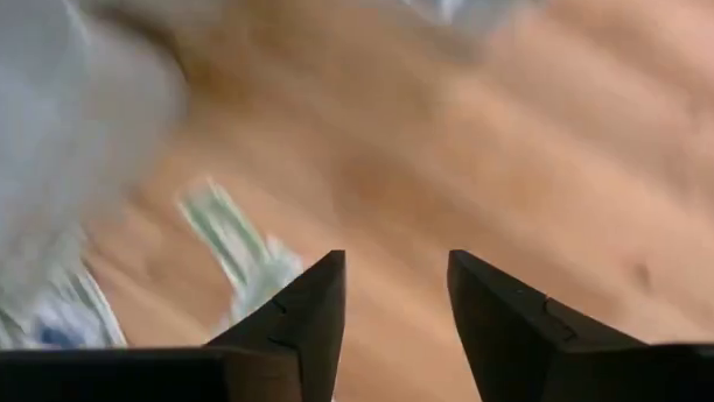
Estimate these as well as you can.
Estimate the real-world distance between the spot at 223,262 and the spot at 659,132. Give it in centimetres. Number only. 26.1
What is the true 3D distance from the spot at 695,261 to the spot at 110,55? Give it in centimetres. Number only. 36.0
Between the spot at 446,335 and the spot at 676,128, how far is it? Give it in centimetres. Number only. 16.8
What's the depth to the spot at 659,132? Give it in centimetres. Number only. 19.3
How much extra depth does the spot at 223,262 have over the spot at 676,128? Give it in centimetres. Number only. 5.2
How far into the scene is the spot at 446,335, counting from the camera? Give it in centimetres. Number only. 22.6
